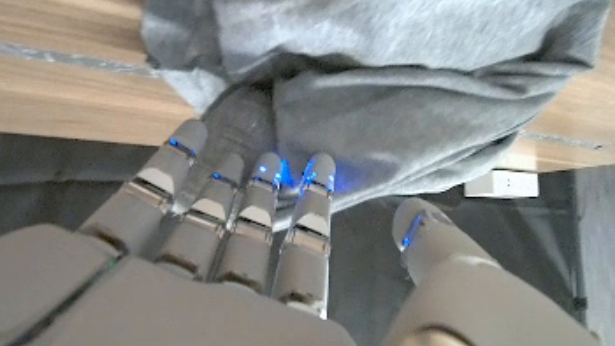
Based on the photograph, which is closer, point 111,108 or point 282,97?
point 282,97

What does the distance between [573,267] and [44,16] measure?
1116mm

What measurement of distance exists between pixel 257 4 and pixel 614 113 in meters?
0.415

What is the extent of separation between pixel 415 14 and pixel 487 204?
780 millimetres

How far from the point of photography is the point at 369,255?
2.236 feet

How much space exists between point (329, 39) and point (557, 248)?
3.236 ft

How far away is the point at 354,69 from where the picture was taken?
190mm

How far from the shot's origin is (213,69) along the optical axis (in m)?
0.188

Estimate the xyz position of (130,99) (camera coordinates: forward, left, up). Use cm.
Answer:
(33.4, 15.8, 6.1)

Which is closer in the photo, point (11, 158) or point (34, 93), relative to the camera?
point (34, 93)

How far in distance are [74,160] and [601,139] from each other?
68.2 centimetres

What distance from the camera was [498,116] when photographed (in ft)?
0.678

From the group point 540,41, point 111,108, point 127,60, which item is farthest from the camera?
point 111,108

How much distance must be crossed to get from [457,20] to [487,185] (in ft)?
2.229

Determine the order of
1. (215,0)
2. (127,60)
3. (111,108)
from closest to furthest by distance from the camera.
(215,0) < (127,60) < (111,108)

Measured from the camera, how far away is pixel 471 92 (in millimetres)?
204

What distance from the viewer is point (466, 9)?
0.594ft

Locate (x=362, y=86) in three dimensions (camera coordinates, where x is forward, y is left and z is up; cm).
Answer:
(19.1, -2.5, 3.8)

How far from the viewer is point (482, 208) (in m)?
0.860

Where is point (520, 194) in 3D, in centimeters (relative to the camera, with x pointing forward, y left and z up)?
(83.0, -42.6, -4.1)

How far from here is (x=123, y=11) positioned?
201mm

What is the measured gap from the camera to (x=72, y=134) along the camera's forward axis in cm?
44.6

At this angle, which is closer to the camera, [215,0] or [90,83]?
[215,0]
